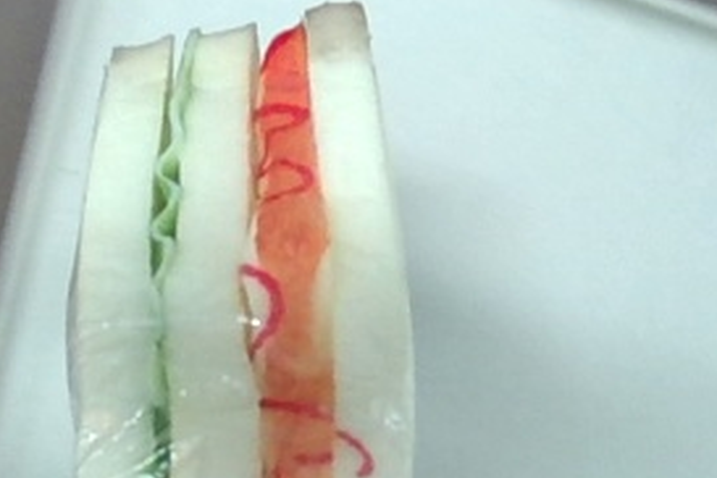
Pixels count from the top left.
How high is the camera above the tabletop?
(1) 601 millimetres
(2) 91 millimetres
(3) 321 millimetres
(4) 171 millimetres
3
